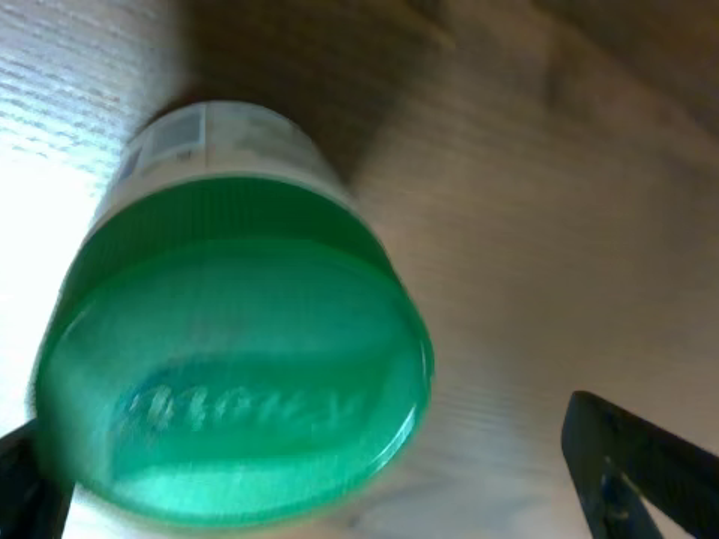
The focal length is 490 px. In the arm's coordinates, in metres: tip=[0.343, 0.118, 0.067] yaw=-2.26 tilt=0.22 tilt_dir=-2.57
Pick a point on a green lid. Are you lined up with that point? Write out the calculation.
Green lid: pixel (232, 376)
Spot straight below the gripper: (305, 445)
Gap right in the picture ≈ -0.013 m
Gap up in the picture ≈ 0.025 m
Picture right, in the arm's axes = (cos(yaw), sin(yaw)) = (cos(-2.26), sin(-2.26)) = (-0.636, -0.772)
Picture up, in the arm's axes = (-sin(yaw), cos(yaw)) = (0.772, -0.636)
Move = gap right * picture right + gap up * picture up = -0.013 * (-0.636, -0.772) + 0.025 * (0.772, -0.636) = (0.028, -0.006) m
Goal = tip + move = (0.343, 0.118) + (0.028, -0.006) = (0.371, 0.112) m
Length of the move = sqrt(0.028^2 + (-0.006)^2) = 0.029 m
Lined up (within 0.02 m)? 0.029 >= 0.02, so no
